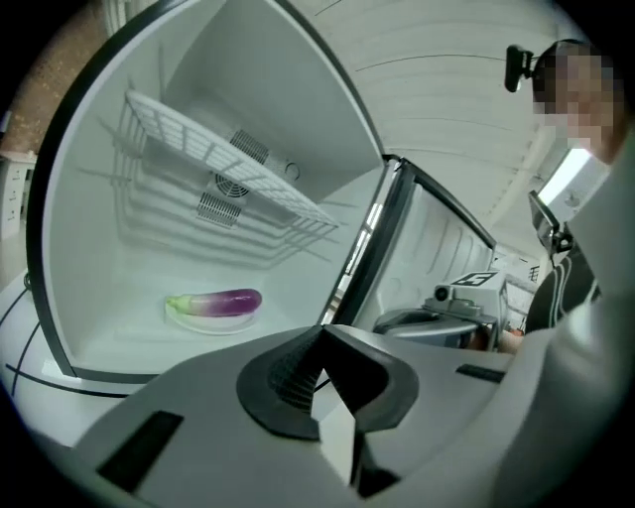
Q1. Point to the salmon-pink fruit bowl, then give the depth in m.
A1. The camera can't see the salmon-pink fruit bowl from here.

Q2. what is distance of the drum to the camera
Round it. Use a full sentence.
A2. I can't tell, because I don't see any drum.

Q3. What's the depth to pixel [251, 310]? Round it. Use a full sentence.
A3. The camera is separated from pixel [251, 310] by 0.28 metres.

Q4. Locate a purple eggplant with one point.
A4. [223, 302]

